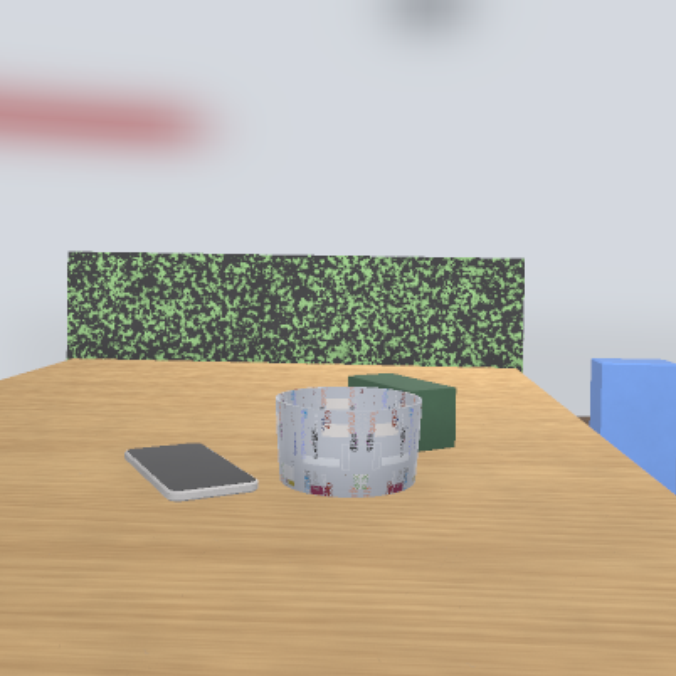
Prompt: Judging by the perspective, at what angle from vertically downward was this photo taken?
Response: 85 deg

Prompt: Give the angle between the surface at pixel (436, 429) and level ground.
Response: 90 deg

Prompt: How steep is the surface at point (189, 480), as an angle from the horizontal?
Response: 0 deg

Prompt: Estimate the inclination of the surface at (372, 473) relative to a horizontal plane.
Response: 85 deg

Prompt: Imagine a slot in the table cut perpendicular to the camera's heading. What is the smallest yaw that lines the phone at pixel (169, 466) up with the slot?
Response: 62 deg

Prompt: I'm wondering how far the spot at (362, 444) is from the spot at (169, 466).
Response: 175 mm

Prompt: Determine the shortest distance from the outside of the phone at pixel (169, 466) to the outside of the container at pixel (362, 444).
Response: 23 mm

